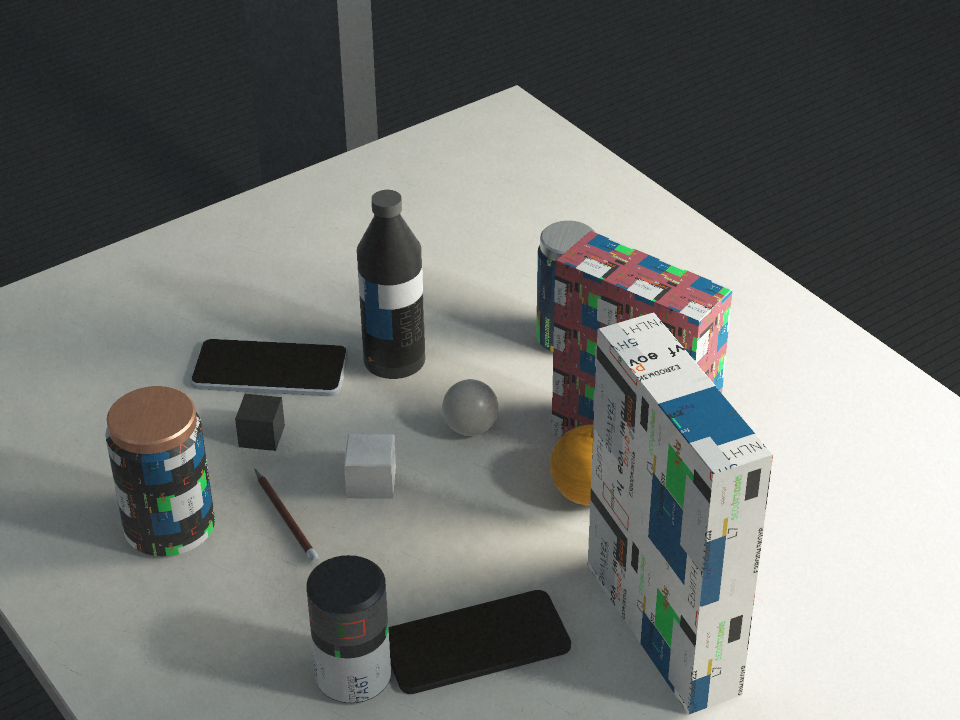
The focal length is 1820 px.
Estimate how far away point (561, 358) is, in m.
1.76
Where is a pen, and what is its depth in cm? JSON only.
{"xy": [287, 518], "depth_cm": 173.0}
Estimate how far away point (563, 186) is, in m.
2.17
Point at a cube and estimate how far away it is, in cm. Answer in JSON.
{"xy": [260, 422], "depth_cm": 179.2}
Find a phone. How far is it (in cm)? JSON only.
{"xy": [269, 367], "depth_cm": 190.0}
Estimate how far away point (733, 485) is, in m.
1.39
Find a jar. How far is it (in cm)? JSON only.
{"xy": [160, 471], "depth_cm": 162.7}
